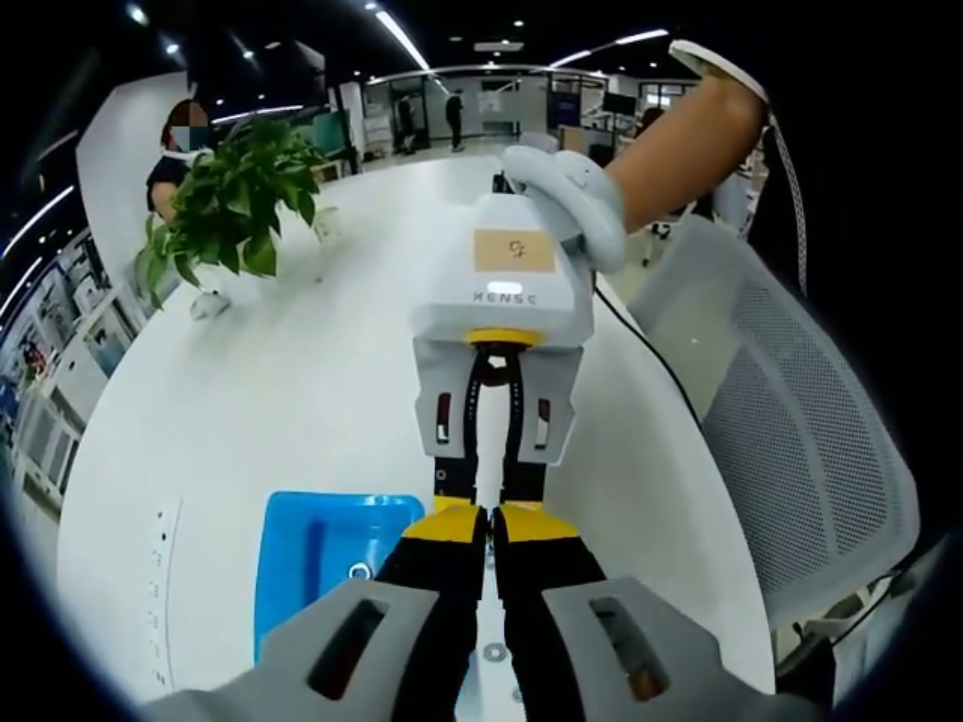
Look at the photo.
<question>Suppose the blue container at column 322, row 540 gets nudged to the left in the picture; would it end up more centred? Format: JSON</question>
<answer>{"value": "no"}</answer>
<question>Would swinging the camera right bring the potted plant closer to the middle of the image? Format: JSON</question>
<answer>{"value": "no"}</answer>
